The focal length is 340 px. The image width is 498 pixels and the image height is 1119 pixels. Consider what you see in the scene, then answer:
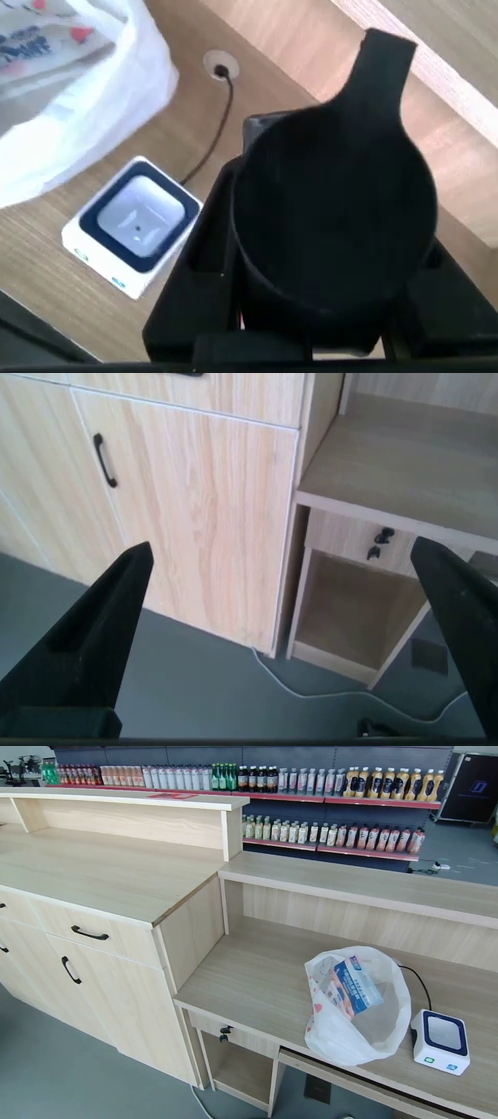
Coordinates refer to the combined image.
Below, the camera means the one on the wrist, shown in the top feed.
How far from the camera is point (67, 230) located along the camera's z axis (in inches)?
13.73

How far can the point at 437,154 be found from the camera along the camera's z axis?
18.36 inches

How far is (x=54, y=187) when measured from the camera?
0.37 metres

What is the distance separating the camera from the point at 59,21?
0.43 meters

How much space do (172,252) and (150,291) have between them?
0.163ft

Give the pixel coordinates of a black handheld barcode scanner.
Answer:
[332,207]

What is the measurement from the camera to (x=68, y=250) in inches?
14.14

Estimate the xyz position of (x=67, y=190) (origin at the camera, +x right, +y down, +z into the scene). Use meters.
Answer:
(-0.196, 0.004, 0.376)

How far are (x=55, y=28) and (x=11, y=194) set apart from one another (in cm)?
23.0

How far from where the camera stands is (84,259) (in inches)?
14.10

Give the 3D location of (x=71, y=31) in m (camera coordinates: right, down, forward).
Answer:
(-0.224, -0.198, 0.440)

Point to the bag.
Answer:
(52, 135)

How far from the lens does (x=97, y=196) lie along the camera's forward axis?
1.175 ft

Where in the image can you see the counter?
[73, 280]

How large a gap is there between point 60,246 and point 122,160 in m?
0.11

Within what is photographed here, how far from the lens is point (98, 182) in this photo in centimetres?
39.1
